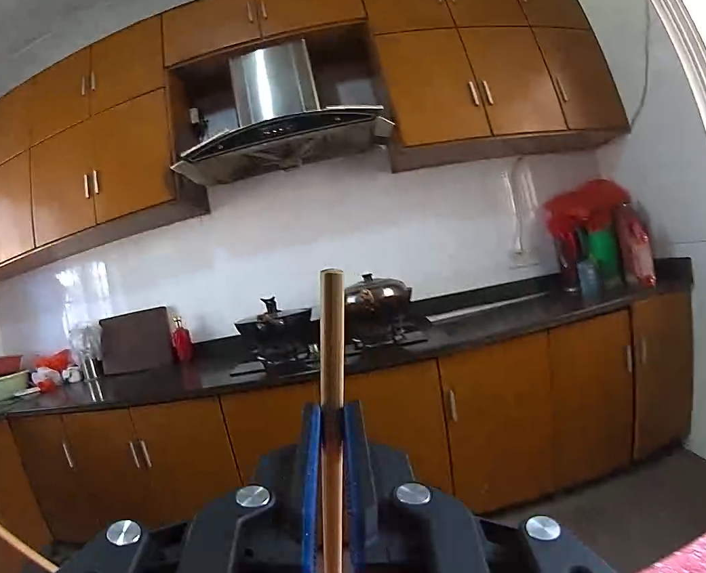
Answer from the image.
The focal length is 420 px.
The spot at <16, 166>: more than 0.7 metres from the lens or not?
Yes
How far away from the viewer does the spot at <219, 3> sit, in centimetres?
153.7
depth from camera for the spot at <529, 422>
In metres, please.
1.369
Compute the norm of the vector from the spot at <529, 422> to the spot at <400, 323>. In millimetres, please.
649
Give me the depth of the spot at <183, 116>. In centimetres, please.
171.7
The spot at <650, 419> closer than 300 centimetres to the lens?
Yes
